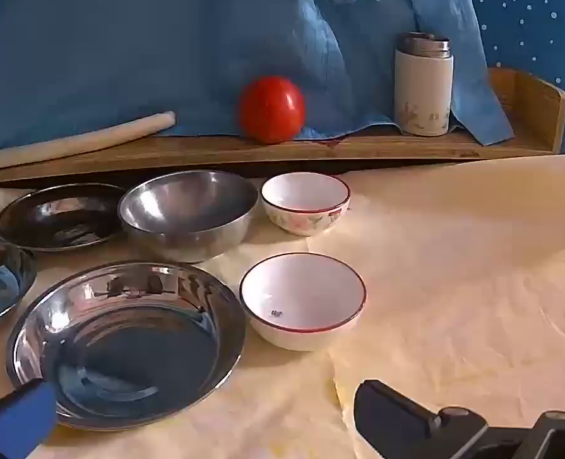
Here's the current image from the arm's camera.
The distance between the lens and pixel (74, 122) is 19.4 in.
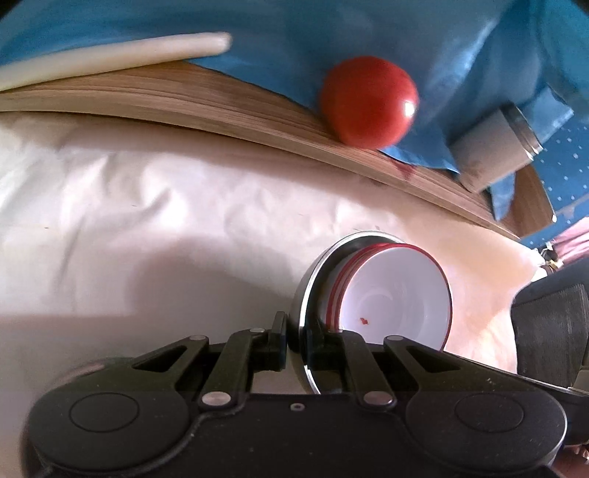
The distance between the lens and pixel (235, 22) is 5.7 in.
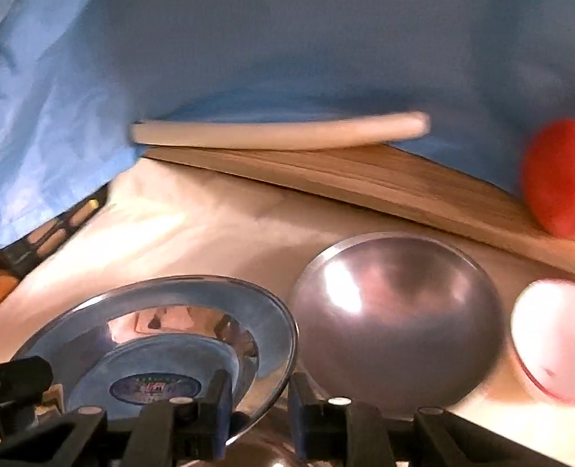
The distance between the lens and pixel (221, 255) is 13.3 in.
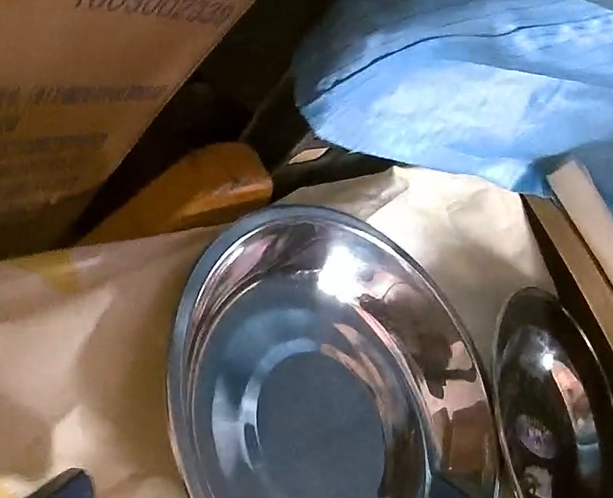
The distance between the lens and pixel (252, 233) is 7.8 in.
